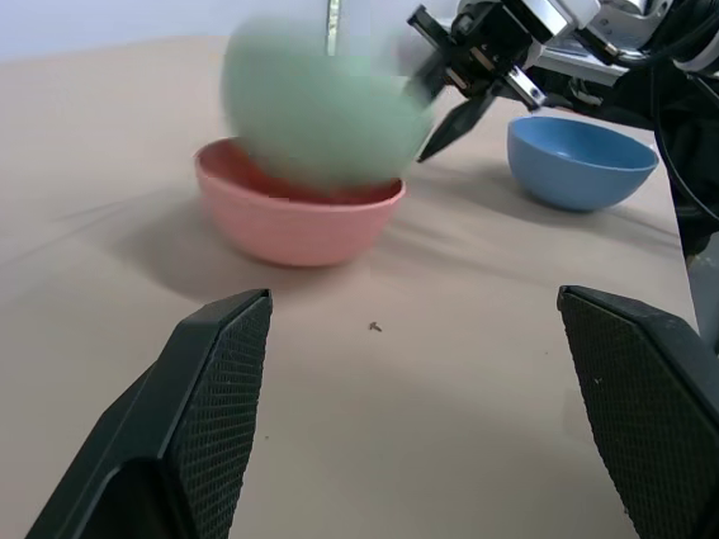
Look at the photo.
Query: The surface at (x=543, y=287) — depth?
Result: It's roughly 12 inches from the lens.
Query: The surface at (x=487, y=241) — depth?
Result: It's roughly 14 inches from the lens.
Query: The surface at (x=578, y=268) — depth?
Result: It's roughly 13 inches from the lens.
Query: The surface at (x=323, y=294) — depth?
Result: It's roughly 11 inches from the lens.
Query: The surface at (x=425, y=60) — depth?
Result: It's roughly 13 inches from the lens.
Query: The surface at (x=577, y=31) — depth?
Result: It's roughly 12 inches from the lens.
